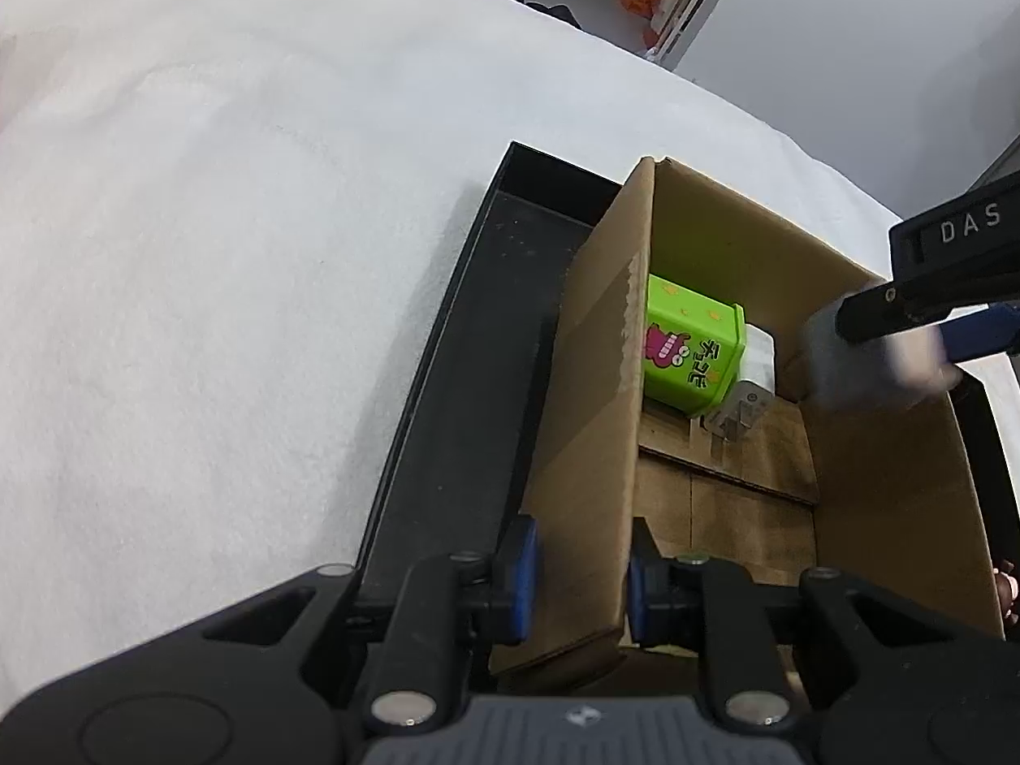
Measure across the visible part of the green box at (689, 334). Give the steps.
Actual size ≈ 4.8 cm
Edge pixels: (665, 403), (703, 295)
Apparent size = √((703 − 665)² + (403 − 295)²) = 114 px
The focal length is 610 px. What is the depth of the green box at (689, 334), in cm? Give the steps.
Depth = focal length × actual size / apparent size = 610 × 4.8 / 114 = 25.7 cm
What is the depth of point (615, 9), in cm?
206.4
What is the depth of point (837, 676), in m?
0.07
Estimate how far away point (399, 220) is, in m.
0.30
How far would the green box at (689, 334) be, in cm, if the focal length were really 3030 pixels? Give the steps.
Depth = focal length × actual size / apparent size = 3030 × 4.8 / 114 = 127.6 cm
